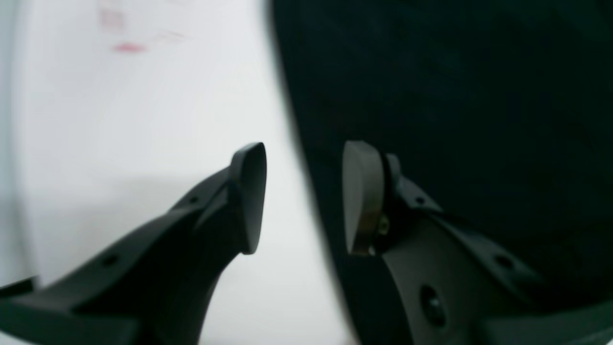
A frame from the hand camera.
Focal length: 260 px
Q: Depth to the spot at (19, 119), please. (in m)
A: 0.270 metres
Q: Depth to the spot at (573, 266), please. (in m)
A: 0.172 metres
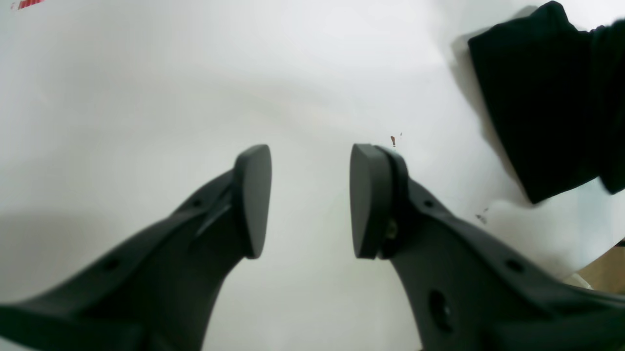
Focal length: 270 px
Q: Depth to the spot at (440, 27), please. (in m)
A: 0.276 metres
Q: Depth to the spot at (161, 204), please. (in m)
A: 0.207 metres
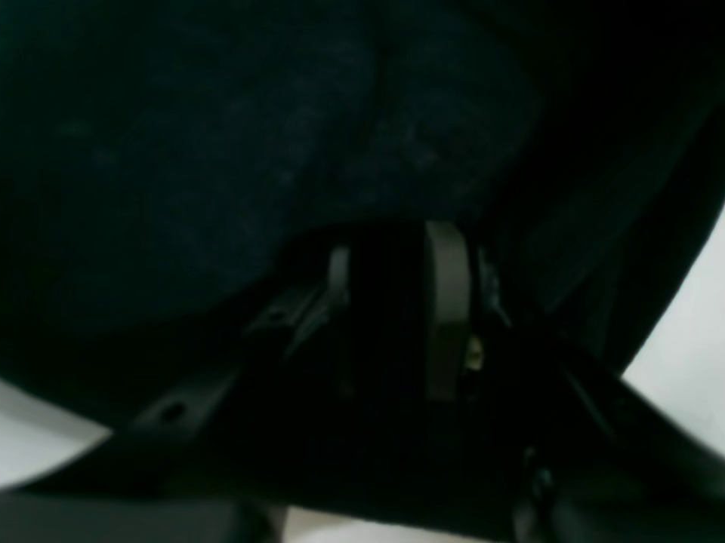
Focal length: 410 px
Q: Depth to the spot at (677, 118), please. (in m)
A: 0.134 metres
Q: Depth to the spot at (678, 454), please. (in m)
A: 0.049 metres
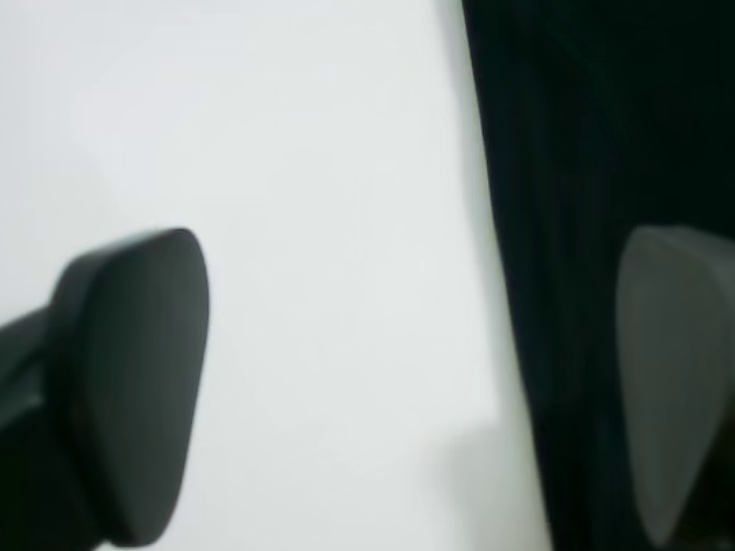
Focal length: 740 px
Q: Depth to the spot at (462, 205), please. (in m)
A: 0.223 metres
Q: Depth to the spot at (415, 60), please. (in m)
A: 0.229 metres
